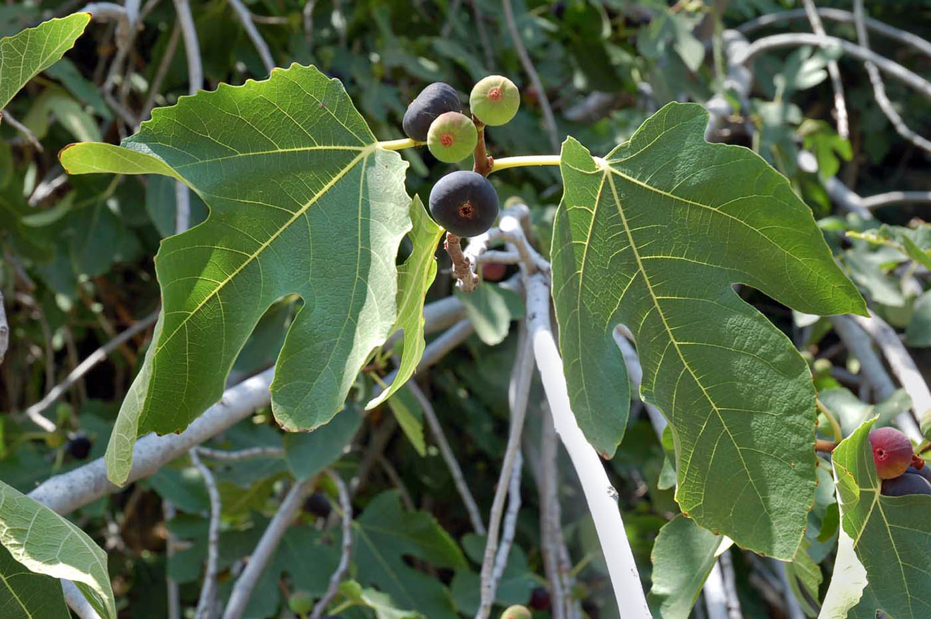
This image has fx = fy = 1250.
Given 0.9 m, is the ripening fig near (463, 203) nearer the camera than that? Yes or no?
yes

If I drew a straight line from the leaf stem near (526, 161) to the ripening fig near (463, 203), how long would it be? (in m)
0.043

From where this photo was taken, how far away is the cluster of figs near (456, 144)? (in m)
0.589

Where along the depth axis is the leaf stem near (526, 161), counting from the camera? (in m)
0.608

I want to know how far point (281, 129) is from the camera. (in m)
0.619

